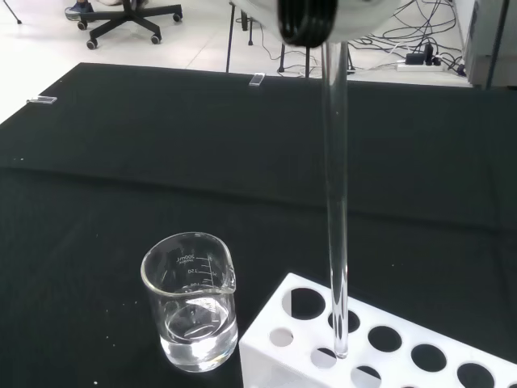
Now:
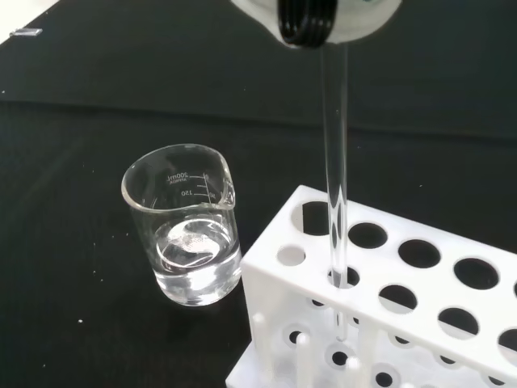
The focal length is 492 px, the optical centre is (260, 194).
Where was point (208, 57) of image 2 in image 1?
[208, 133]
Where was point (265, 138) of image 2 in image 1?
[259, 214]
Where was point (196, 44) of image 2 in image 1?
[198, 119]
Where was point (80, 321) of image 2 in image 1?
[93, 383]
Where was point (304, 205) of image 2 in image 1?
[292, 291]
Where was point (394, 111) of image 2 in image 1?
[372, 193]
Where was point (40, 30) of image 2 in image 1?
[55, 98]
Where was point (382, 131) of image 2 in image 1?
[361, 212]
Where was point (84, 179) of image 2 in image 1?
[96, 247]
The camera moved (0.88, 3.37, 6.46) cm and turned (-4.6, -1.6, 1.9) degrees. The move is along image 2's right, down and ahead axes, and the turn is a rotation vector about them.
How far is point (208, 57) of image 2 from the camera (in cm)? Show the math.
Match in image 1: (208, 133)
Lens distortion: small
Corrected for the turn = (208, 133) rotated by (4.6, 1.6, -1.9) degrees = (219, 94)
Parallax in y = 94 - 57 = 37 px
Pixels from centre = 94 - 194 = -100 px
Depth = (focal length · move down - pixels from centre · move ahead) / parallax = (492 · 3.37 - (-100) · 6.46) / 37 = (1658.04 - (-646)) / 37 = 2304.04 / 37 = 62.3 cm
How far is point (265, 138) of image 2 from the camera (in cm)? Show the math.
Match in image 1: (259, 214)
Lens distortion: small
Corrected for the turn = (259, 214) rotated by (4.6, 1.6, -1.9) degrees = (273, 174)
Parallax in y = 174 - 138 = 36 px
Pixels from centre = 174 - 194 = -20 px
Depth = (focal length · move down - pixels from centre · move ahead) / parallax = (492 · 3.37 - (-20) · 6.46) / 36 = (1658.04 - (-129.2)) / 36 = 1787.24 / 36 = 49.6 cm
